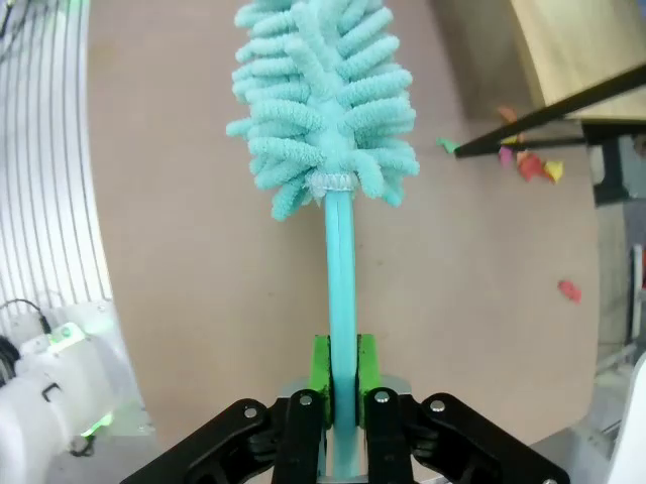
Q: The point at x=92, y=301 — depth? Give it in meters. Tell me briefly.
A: Estimated at 0.477 m.
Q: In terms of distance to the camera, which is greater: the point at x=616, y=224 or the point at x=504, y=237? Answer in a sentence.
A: That's the point at x=616, y=224.
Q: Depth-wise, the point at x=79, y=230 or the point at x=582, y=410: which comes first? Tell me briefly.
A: the point at x=582, y=410
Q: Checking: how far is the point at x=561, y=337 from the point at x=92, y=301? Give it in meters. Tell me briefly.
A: ~0.629 m
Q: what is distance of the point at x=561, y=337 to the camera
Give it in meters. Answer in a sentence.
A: It's about 0.350 m away.
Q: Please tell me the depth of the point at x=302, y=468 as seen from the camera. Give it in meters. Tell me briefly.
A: 0.078 m from the camera.
